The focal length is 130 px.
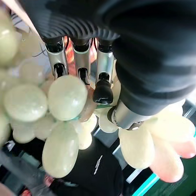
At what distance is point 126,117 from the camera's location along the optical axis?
0.289 feet

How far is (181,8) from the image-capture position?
1.41 inches

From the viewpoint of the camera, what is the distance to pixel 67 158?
10.0 cm

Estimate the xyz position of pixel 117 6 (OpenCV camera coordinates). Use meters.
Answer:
(0.006, -0.030, 0.045)

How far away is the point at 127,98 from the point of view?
2.87 inches

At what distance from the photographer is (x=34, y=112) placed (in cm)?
10.0

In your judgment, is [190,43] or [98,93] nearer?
[190,43]

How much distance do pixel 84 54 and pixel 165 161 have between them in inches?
4.71

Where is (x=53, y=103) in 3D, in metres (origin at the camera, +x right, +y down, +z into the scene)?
(-0.034, 0.005, 0.097)

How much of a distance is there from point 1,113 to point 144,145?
0.121 meters

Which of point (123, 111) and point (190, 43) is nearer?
point (190, 43)

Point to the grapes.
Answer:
[67, 96]

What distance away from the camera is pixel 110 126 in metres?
0.129

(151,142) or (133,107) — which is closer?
(133,107)

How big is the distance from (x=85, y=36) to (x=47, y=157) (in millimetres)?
95

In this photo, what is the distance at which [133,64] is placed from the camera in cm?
5.6

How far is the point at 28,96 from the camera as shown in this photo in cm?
10.3

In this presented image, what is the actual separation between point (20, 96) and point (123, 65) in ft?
0.291
